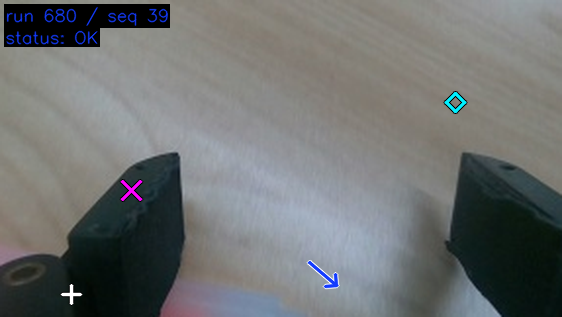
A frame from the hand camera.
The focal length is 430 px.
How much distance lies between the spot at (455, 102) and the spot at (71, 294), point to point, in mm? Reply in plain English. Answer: Taking depth into account, the spot at (455, 102) and the spot at (71, 294) are 110 millimetres apart.
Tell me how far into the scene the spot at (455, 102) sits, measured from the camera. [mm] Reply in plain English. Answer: The estimated depth of the spot at (455, 102) from the camera is 125 millimetres.
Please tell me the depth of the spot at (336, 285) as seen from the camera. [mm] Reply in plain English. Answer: The z-distance from the camera to the spot at (336, 285) is 105 millimetres.
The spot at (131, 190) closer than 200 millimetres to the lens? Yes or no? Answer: yes
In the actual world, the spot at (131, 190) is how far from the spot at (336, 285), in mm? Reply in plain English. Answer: The Euclidean distance from the spot at (131, 190) to the spot at (336, 285) measures 55 millimetres.
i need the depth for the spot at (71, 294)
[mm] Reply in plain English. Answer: In this image, the depth of the spot at (71, 294) is roughly 61 millimetres.
